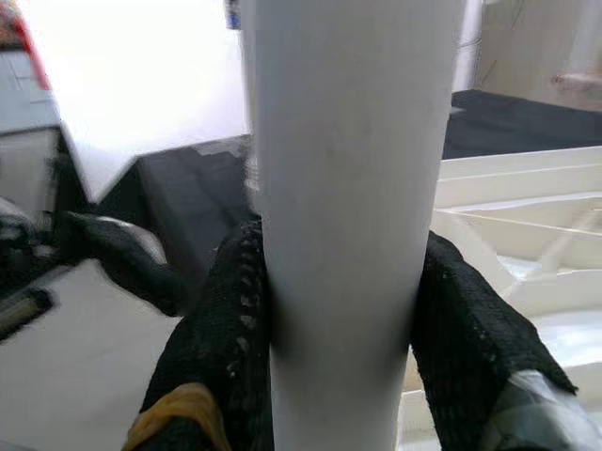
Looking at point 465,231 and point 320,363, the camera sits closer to point 320,363.
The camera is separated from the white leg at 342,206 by 2.4 in.
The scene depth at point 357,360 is 3.0 in.
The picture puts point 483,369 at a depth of 2.3 in.
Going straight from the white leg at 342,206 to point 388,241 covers 0.4 in.
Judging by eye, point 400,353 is 3.2 in from the camera.
